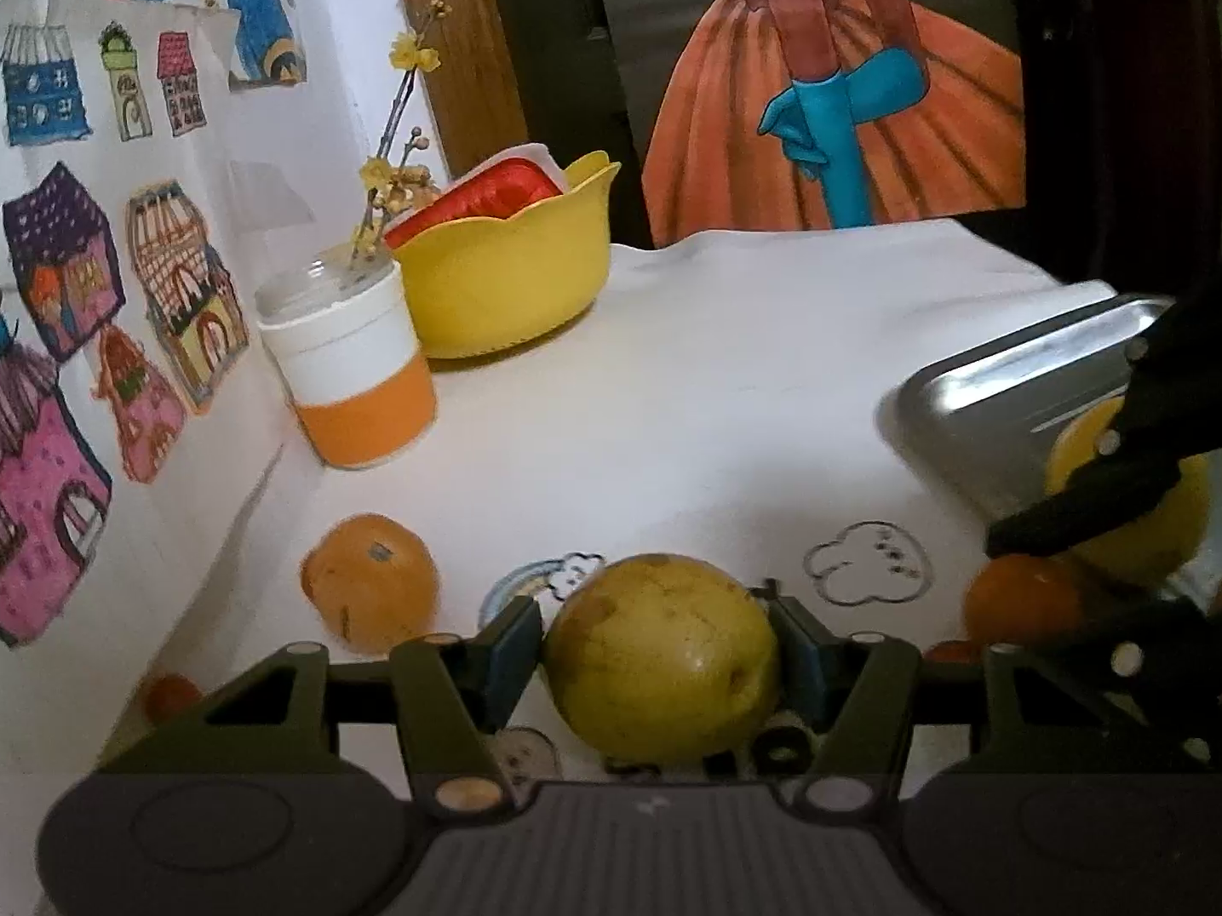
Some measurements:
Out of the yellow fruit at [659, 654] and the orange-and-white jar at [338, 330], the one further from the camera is the orange-and-white jar.
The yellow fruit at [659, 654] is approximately 5.1cm in width.
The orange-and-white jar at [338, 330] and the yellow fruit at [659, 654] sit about 23.7cm from each other.
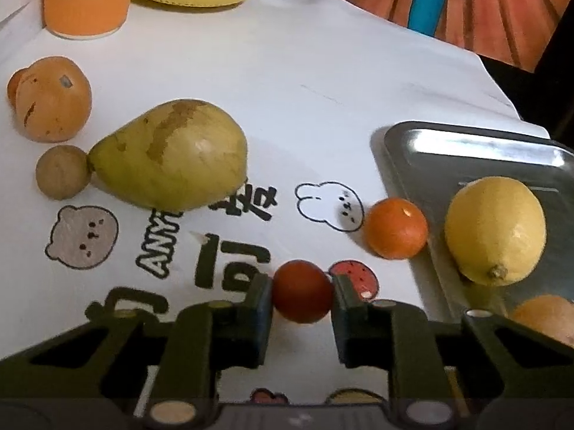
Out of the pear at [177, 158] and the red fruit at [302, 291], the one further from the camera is the pear.
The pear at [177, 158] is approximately 4.8cm in width.
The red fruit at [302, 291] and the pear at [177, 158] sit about 7.6cm from each other.
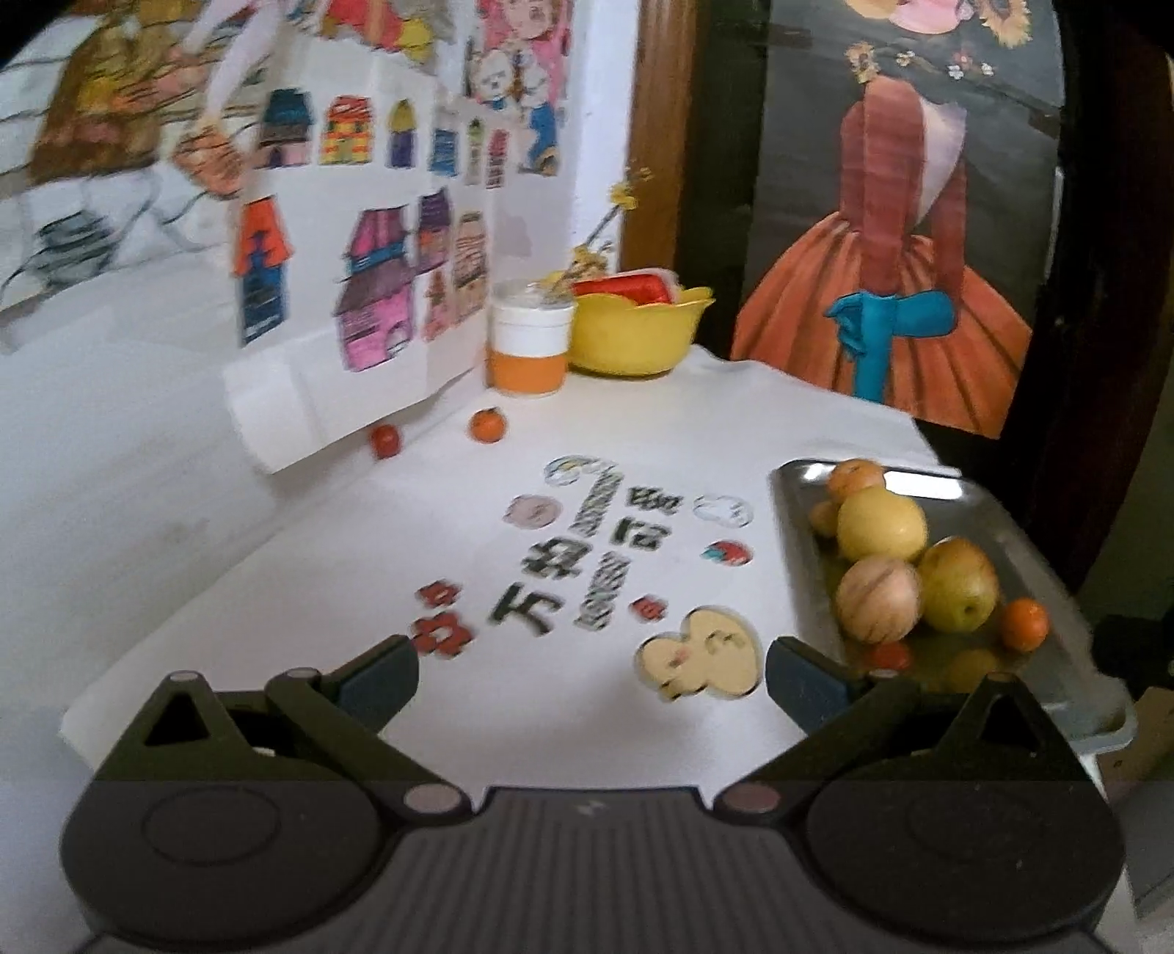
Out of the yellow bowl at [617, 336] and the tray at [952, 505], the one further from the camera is the yellow bowl.
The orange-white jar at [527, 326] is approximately 7.8cm in width.
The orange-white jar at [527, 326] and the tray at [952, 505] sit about 41.5cm from each other.
